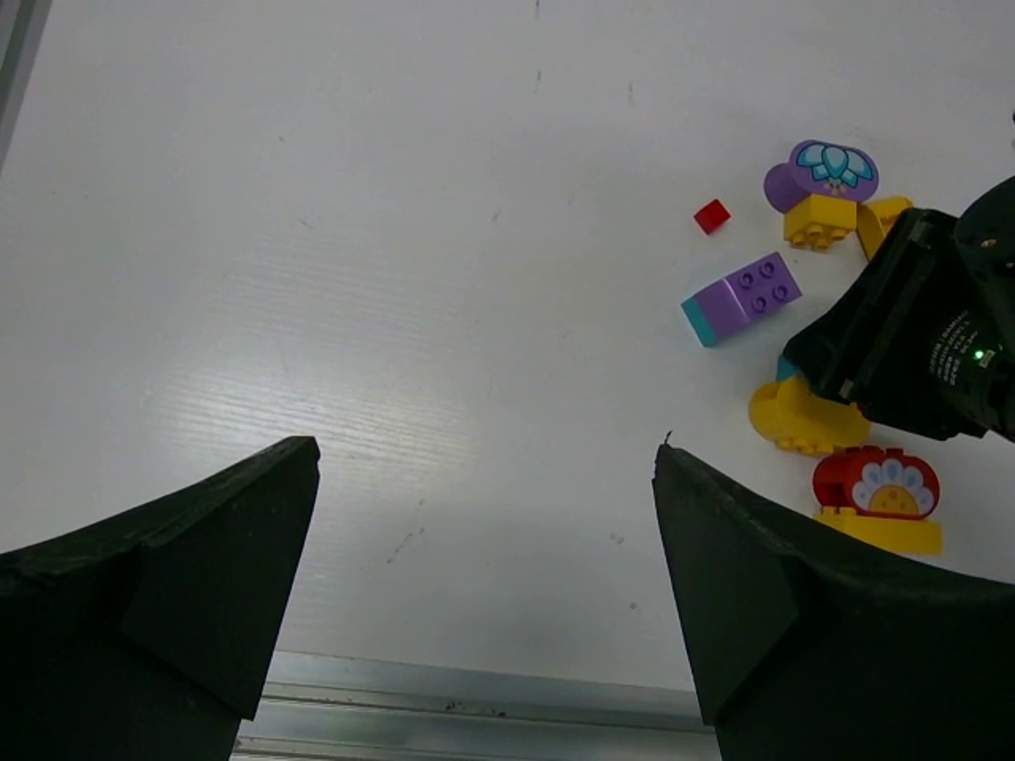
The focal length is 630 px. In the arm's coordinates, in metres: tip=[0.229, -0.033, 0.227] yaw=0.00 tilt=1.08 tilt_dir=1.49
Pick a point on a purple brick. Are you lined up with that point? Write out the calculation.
Purple brick: pixel (763, 286)
Where the gripper would land, going straight down: (441, 485)
Error right in the image ~ 0.185 m
Error up in the image ~ 0.118 m
Image right, in the arm's axes = (cos(yaw), sin(yaw)) = (cos(0.00), sin(0.00)) = (1.000, 0.000)
Image up, in the arm's axes = (-sin(yaw), cos(yaw)) = (0.000, 1.000)
Move = error right * image right + error up * image up = 0.185 * (1.000, 0.000) + 0.118 * (0.000, 1.000) = (0.185, 0.118) m
Target = tip + move = (0.229, -0.033) + (0.185, 0.118) = (0.414, 0.085) m
Distance to move = sqrt(0.185**2 + 0.118**2) = 0.219 m
Lined up (within 0.02 m)? 0.219 >= 0.02, so no
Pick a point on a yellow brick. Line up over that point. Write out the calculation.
Yellow brick: pixel (819, 221)
Where the gripper would land, going straight down: (441, 485)
Error right in the image ~ 0.230 m
Error up in the image ~ 0.166 m
Image right, in the arm's axes = (cos(yaw), sin(yaw)) = (cos(0.00), sin(0.00)) = (1.000, 0.000)
Image up, in the arm's axes = (-sin(yaw), cos(yaw)) = (0.000, 1.000)
Move = error right * image right + error up * image up = 0.230 * (1.000, 0.000) + 0.166 * (0.000, 1.000) = (0.230, 0.166) m
Target = tip + move = (0.229, -0.033) + (0.230, 0.166) = (0.459, 0.133) m
Distance to move = sqrt(0.230**2 + 0.166**2) = 0.284 m
Already lined up (within 0.02 m)? 0.284 >= 0.02, so no
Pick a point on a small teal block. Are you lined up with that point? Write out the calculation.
Small teal block: pixel (692, 309)
Where the gripper would land, going straight down: (441, 485)
Error right in the image ~ 0.153 m
Error up in the image ~ 0.111 m
Image right, in the arm's axes = (cos(yaw), sin(yaw)) = (cos(0.00), sin(0.00)) = (1.000, 0.000)
Image up, in the arm's axes = (-sin(yaw), cos(yaw)) = (0.000, 1.000)
Move = error right * image right + error up * image up = 0.153 * (1.000, 0.000) + 0.111 * (0.000, 1.000) = (0.153, 0.111) m
Target = tip + move = (0.229, -0.033) + (0.153, 0.111) = (0.382, 0.078) m
Distance to move = sqrt(0.153**2 + 0.111**2) = 0.189 m
Lined up (within 0.02 m)? 0.189 >= 0.02, so no
